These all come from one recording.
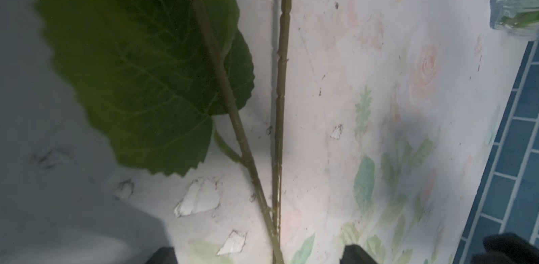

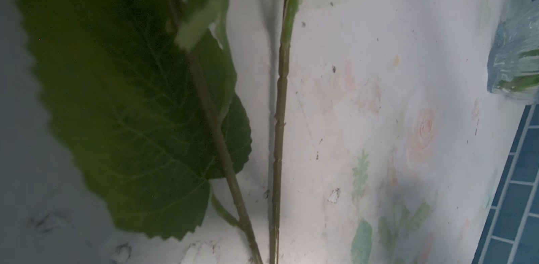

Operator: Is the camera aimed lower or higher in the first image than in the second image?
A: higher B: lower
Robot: B
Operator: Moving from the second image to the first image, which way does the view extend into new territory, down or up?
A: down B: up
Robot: A
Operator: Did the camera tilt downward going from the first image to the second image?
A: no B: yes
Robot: A
